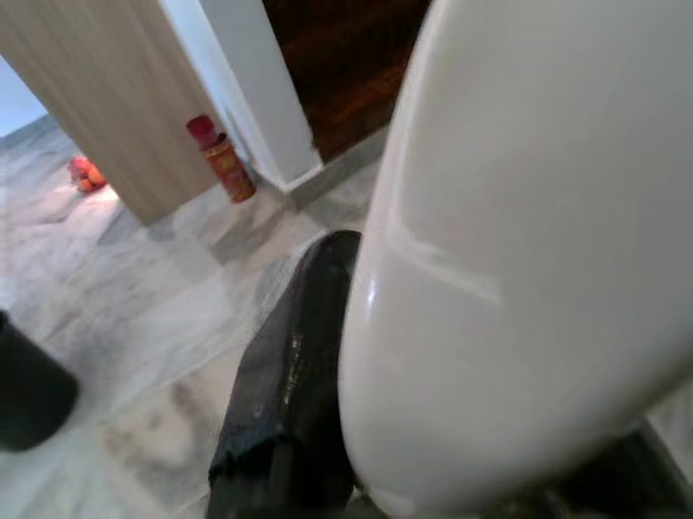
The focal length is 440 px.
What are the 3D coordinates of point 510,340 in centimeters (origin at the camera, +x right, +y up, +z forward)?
(2.2, -1.2, 6.0)

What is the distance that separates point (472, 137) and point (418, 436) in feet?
0.144

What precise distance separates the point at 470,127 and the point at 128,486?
1101mm

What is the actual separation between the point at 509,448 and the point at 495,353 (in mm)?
13

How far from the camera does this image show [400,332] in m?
0.065

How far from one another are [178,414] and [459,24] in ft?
3.590

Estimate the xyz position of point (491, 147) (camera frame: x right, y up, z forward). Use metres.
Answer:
(0.020, 0.015, 0.062)

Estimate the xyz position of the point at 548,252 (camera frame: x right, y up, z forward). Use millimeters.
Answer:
(27, 0, 58)

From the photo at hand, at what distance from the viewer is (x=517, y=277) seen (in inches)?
2.37

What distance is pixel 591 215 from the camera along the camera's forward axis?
56 millimetres

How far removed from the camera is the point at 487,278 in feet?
0.203

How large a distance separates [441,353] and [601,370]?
0.021 m

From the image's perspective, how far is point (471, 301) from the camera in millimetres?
63

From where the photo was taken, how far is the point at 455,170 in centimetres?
6.4

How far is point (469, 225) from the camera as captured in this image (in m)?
0.062

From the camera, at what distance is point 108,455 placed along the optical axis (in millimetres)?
979

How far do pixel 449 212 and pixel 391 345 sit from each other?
21 mm

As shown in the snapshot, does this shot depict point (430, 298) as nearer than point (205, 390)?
Yes

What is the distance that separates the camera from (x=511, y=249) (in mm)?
60

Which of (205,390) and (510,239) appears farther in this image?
(205,390)
